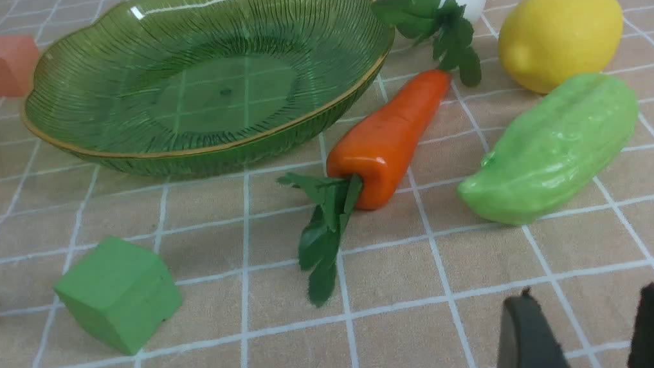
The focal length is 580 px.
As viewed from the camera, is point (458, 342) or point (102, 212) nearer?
point (458, 342)

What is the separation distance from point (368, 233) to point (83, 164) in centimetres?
20.4

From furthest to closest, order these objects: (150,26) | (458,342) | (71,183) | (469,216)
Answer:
(150,26) → (71,183) → (469,216) → (458,342)

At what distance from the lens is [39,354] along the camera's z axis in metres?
0.278

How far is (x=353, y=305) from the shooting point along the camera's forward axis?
0.886ft

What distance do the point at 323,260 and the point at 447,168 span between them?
96 mm

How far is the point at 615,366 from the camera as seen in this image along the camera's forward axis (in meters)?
0.227

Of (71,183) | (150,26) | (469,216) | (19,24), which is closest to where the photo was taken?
(469,216)

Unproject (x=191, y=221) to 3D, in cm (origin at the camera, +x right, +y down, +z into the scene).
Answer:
(-7.5, 2.1, 33.1)

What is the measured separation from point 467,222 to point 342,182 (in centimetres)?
6.9

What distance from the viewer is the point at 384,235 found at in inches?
11.81

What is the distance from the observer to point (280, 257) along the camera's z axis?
0.301 meters

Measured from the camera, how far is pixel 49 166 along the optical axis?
1.295ft

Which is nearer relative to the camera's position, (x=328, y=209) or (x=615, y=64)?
(x=328, y=209)

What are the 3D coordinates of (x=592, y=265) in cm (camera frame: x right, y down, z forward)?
(12.3, 3.8, 26.5)

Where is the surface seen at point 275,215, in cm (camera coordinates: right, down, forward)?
(-2.8, 1.8, 32.4)

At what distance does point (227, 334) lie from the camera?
269 millimetres

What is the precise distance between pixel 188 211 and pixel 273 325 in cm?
10.1

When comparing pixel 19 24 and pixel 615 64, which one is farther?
pixel 19 24

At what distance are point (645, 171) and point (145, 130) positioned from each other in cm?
31.1

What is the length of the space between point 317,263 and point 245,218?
0.058 metres

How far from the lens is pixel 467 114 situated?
368 mm

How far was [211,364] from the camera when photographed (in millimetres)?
258
